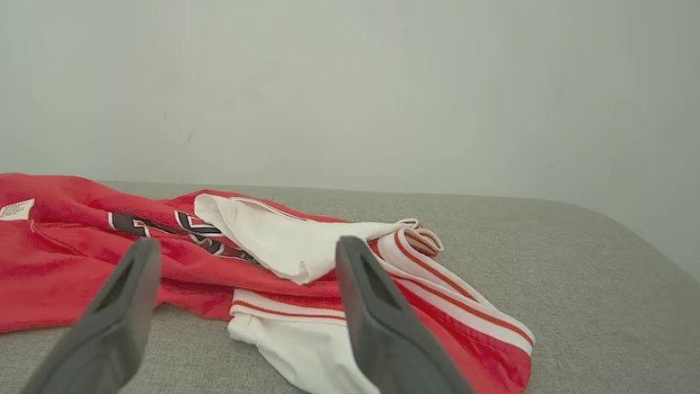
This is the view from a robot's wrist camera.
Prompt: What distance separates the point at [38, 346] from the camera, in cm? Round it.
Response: That's 22 cm.

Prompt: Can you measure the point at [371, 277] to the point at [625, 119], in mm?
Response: About 698 mm apart.

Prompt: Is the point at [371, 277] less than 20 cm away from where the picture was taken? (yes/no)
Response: yes

